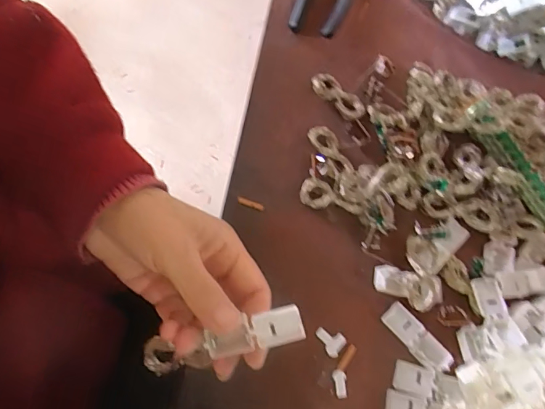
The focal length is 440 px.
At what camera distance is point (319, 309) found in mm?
344

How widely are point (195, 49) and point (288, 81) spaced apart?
3.118 feet

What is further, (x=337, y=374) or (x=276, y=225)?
(x=276, y=225)

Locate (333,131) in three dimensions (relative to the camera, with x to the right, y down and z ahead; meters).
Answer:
(0.053, -0.064, 0.386)

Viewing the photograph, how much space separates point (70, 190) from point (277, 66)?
8.92 inches

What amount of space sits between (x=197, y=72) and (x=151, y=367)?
107.5 centimetres

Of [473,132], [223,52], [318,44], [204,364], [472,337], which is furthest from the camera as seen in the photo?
[223,52]

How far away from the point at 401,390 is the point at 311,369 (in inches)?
2.67

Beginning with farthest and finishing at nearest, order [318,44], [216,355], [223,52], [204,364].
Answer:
[223,52] > [318,44] > [204,364] > [216,355]

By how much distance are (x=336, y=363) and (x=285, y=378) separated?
40mm

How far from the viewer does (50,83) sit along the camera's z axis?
25.6 cm

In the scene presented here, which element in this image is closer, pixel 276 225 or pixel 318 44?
pixel 276 225

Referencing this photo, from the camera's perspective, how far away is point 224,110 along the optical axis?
1225 millimetres

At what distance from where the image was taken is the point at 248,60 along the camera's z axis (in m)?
1.258

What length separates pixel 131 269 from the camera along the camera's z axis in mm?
278

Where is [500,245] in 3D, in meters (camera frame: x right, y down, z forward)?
(0.188, 0.034, 0.371)

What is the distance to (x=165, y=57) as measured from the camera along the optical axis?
4.074ft

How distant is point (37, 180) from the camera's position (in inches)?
10.25

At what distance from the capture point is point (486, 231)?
1.214 feet

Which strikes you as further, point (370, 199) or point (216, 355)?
point (370, 199)

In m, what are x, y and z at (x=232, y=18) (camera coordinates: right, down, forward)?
(-0.117, -0.547, 1.284)

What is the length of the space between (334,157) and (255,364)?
0.195 m

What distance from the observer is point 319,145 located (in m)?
0.378
